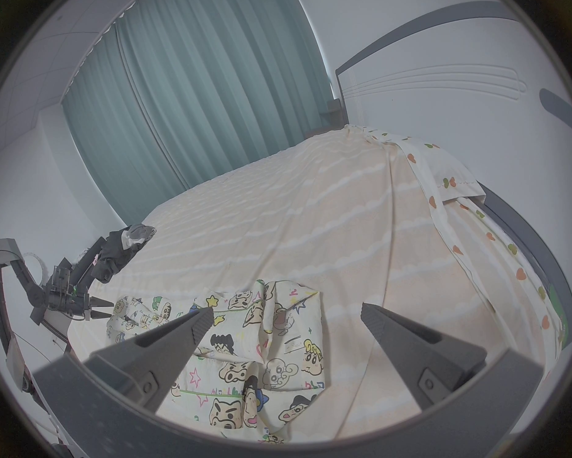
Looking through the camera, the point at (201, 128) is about 1.26 m away.
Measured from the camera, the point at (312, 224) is 0.31 m away.
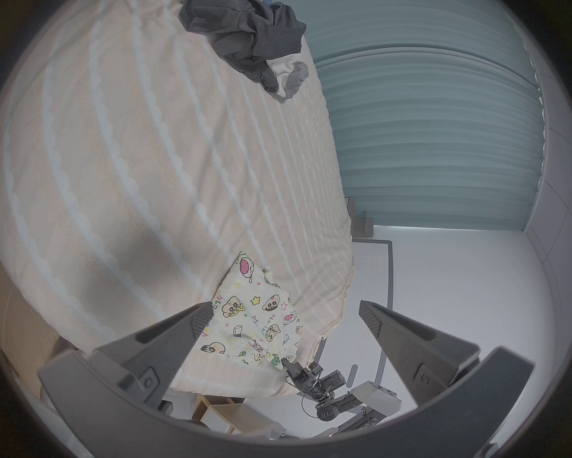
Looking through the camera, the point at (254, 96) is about 0.32 m away.
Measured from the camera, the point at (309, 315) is 0.65 m away.
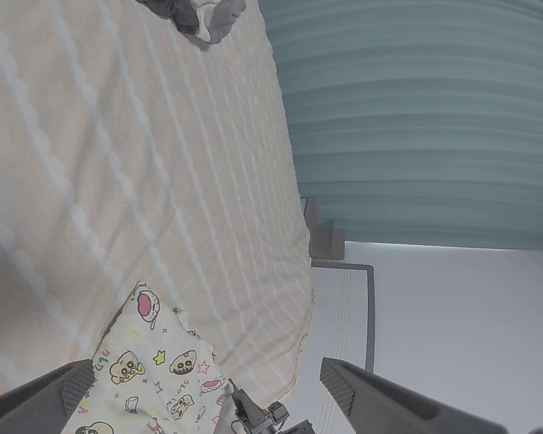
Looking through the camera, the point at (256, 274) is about 0.71 m away.
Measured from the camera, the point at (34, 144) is 0.15 m away.
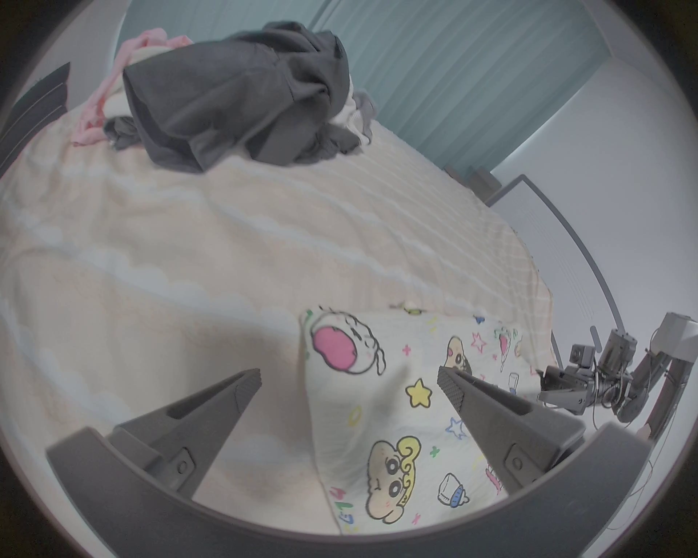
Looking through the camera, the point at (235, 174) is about 0.16 m away.
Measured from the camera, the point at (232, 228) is 0.13 m away.
